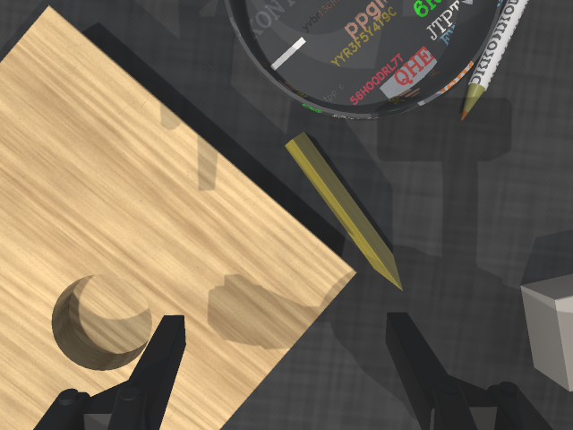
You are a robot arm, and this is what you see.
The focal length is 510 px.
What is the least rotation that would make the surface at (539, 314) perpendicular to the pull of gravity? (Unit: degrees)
90
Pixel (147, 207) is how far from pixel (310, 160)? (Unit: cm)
7.6
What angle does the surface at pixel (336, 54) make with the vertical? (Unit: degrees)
90
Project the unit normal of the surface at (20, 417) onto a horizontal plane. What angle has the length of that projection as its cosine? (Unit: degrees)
90
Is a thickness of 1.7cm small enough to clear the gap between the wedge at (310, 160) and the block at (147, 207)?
no
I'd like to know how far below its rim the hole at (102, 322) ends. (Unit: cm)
2.2
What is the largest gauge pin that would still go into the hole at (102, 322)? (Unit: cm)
4.5
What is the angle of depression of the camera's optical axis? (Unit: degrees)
84
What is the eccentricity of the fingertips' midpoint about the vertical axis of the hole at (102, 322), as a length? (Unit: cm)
8.1
